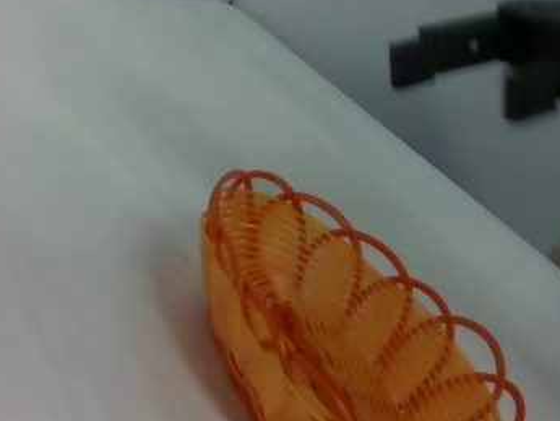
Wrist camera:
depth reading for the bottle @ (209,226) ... Not in the image.
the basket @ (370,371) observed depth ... 0.439 meters.
